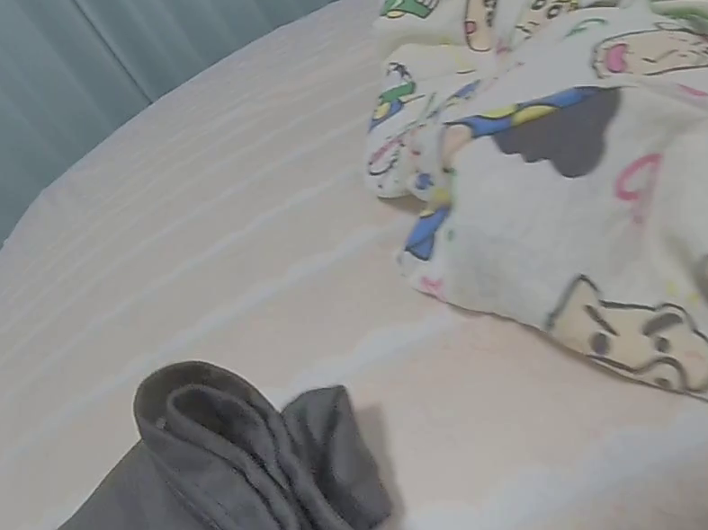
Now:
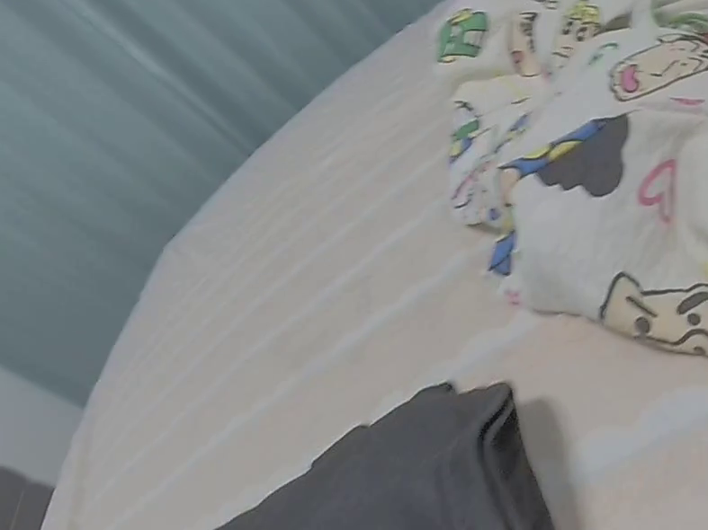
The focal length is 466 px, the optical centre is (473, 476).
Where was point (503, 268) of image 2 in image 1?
[422, 250]
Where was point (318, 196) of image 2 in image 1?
[213, 150]
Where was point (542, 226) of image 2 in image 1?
[489, 202]
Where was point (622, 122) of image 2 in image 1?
[612, 95]
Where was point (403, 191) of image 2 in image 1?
[309, 155]
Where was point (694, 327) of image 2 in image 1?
[661, 354]
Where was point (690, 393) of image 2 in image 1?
[646, 432]
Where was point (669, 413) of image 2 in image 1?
[620, 454]
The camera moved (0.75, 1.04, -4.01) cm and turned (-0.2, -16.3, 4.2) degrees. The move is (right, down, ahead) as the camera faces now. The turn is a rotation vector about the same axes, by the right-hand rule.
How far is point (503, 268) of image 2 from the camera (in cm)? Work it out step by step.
In image 1: (422, 250)
Lens distortion: too large to triangulate
Depth ≈ 20.1 cm
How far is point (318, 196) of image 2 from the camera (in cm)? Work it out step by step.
In image 1: (213, 150)
Lens distortion: too large to triangulate
Depth ≈ 45.3 cm
